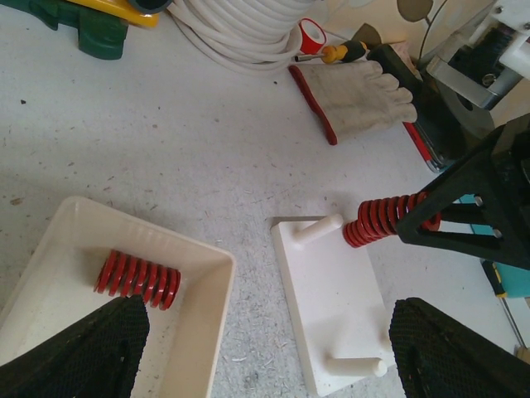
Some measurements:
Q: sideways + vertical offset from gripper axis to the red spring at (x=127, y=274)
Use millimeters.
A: left: 97 mm / down: 64 mm
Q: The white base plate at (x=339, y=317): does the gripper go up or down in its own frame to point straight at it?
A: down
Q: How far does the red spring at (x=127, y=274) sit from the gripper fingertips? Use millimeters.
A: 153 mm
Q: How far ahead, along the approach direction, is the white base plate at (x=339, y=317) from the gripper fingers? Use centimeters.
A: 16.6 cm
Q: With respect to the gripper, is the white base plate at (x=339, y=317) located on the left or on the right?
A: right
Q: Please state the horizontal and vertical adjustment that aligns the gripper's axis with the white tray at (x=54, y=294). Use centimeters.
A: left: 14.5 cm / down: 7.5 cm
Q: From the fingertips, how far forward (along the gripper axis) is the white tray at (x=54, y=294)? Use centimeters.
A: 9.1 cm
